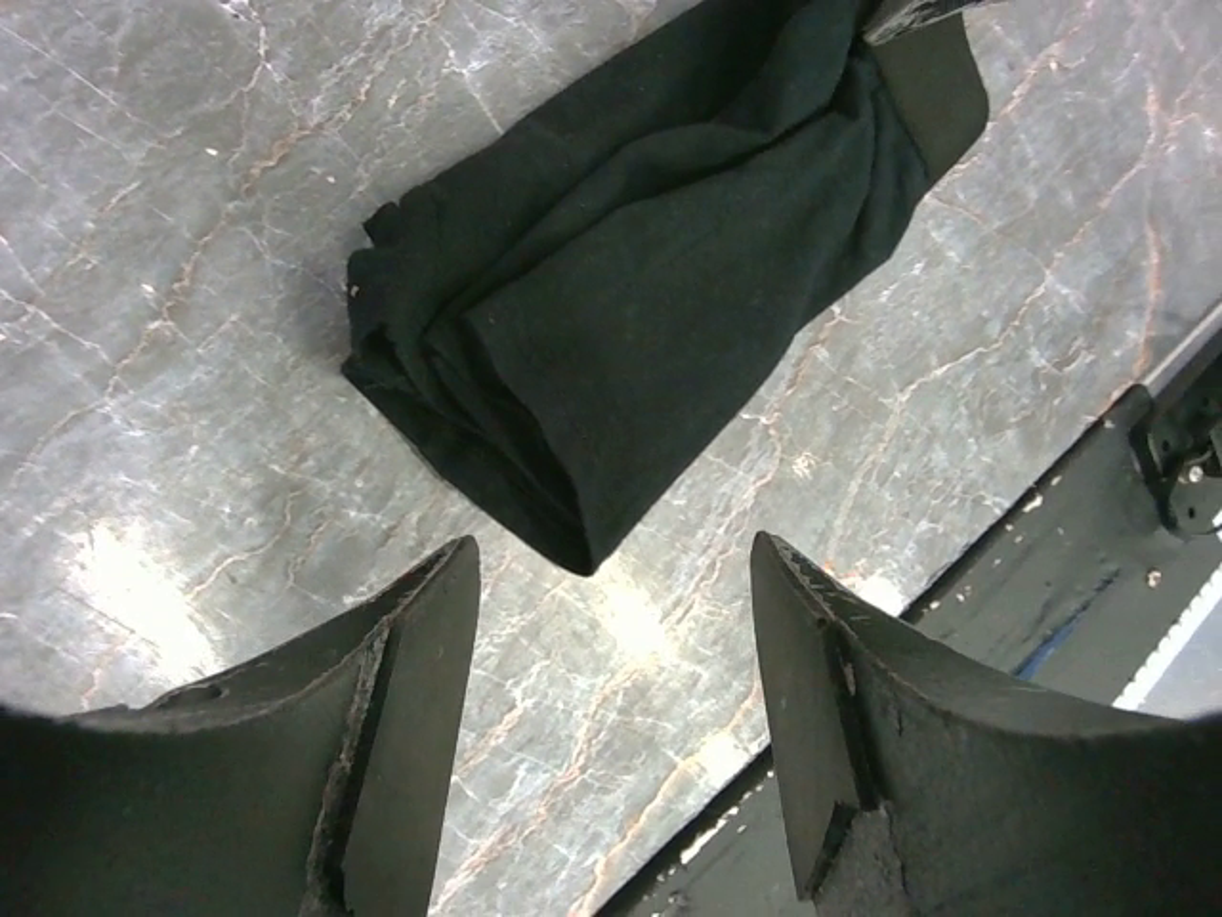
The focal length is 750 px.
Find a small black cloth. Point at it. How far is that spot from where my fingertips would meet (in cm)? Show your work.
Where the fingertips would meet: pixel (613, 555), depth ≈ 14.9 cm
Small black cloth: pixel (569, 306), depth ≈ 21.4 cm
Forward = object depth − fingertip depth = 21.4 − 14.9 = 6.5 cm
Right of the fingertips ≈ -1.3 cm
Down from the fingertips ≈ -6.3 cm
Straight-line distance = √(forward² + right² + down²) = √(6.5² + (-1.3)² + (-6.3)²) = 9.1 cm
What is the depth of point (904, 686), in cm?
7.7
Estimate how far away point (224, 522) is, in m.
0.196
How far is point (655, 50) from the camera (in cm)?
23.8
